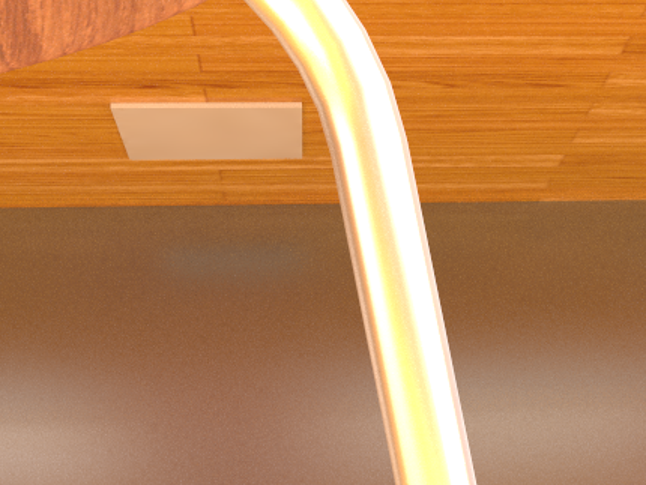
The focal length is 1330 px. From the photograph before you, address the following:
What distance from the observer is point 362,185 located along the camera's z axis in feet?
0.67

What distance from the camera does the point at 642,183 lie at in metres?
1.00

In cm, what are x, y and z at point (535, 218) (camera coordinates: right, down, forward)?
(16, -2, 103)

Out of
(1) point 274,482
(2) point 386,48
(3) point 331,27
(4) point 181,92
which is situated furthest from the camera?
(1) point 274,482

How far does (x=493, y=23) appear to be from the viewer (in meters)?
0.73

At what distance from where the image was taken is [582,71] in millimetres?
791

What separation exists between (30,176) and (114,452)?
0.20 m

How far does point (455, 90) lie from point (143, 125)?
0.65 feet

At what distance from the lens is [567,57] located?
2.53 ft

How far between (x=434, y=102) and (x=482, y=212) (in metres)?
0.21

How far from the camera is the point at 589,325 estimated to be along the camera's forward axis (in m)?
1.00

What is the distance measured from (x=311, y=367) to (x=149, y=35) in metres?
0.34

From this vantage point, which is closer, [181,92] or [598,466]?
[181,92]

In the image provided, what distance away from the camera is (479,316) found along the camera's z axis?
1005mm

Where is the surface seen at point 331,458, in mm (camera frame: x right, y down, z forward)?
(6, 159, 974)

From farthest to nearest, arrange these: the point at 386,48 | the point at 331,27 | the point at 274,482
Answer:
the point at 274,482, the point at 386,48, the point at 331,27

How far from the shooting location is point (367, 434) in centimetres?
98

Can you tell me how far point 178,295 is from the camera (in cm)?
101

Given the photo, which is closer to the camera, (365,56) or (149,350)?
(365,56)

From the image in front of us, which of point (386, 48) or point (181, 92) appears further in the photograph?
point (181, 92)

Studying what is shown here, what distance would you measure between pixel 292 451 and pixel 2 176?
0.28 metres

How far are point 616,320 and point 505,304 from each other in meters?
0.09

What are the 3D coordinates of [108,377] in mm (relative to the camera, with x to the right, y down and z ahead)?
(-156, 99, 989)
